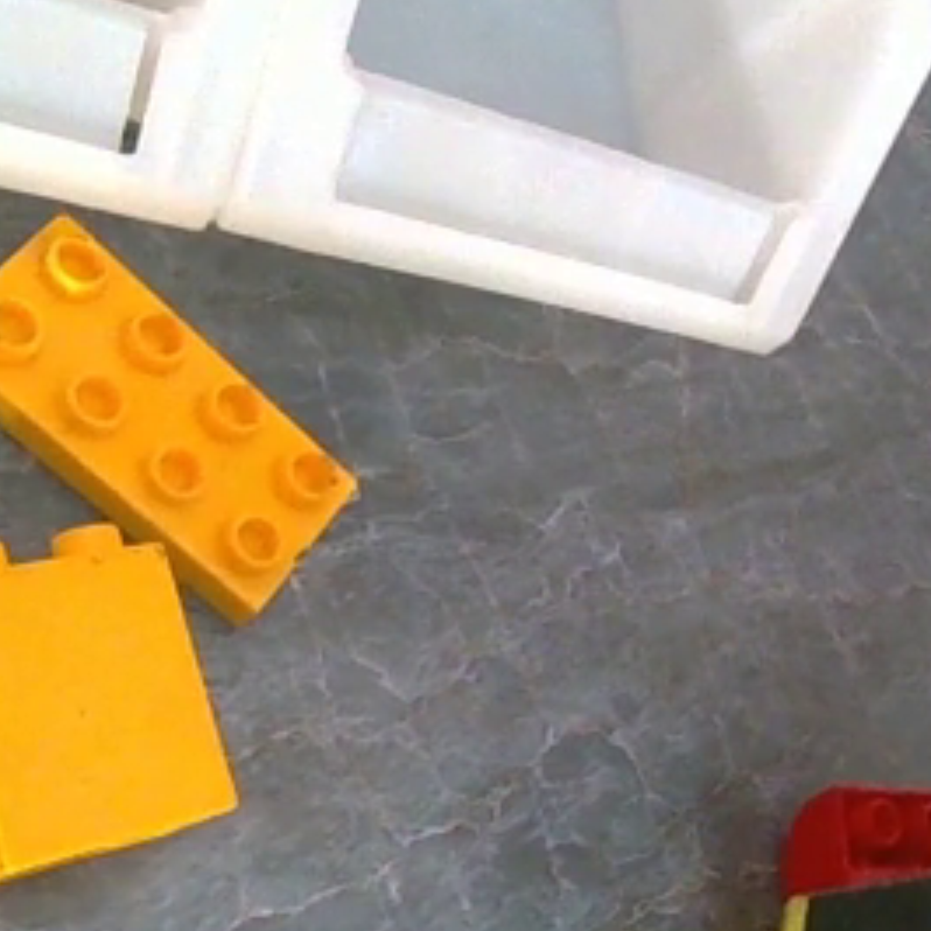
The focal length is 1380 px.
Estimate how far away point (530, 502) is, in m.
0.27
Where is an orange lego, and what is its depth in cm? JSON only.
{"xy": [61, 348], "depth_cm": 21.1}
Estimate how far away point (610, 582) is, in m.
0.28
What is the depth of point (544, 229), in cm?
23.8
